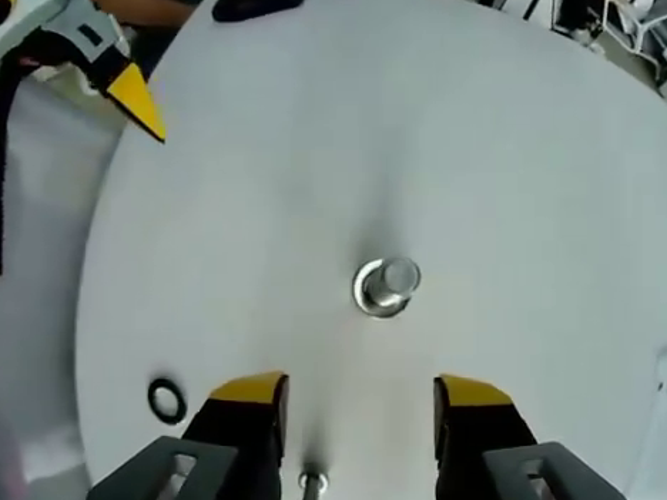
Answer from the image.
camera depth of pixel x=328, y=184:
209 mm
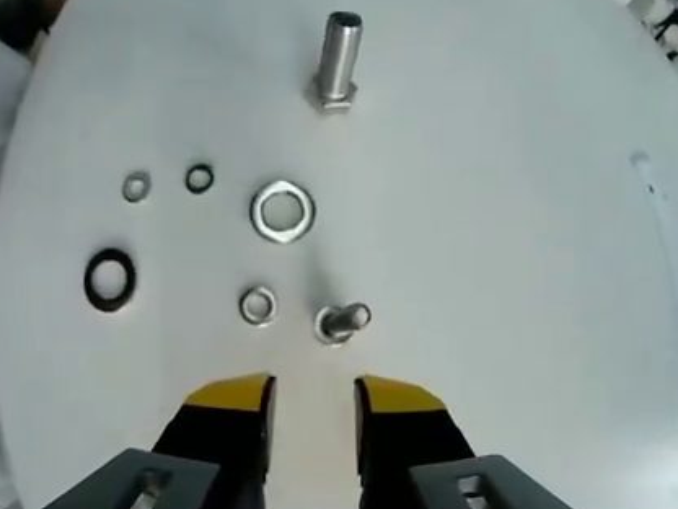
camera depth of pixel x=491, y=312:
186 mm
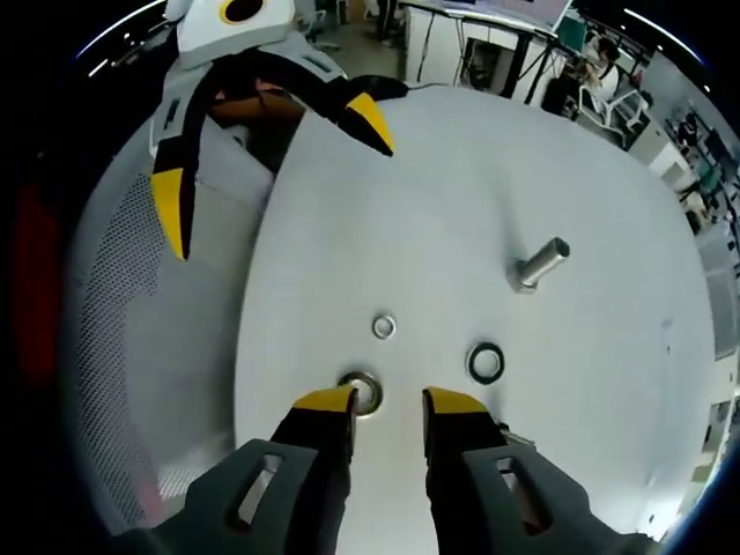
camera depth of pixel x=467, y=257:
211 mm
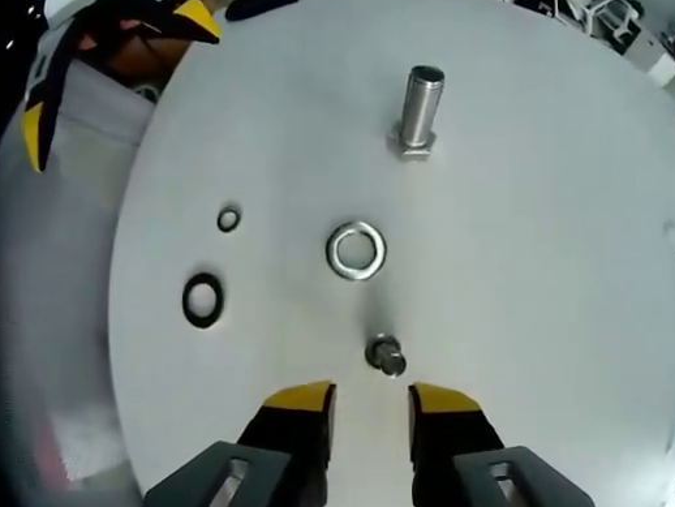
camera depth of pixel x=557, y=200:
159 mm
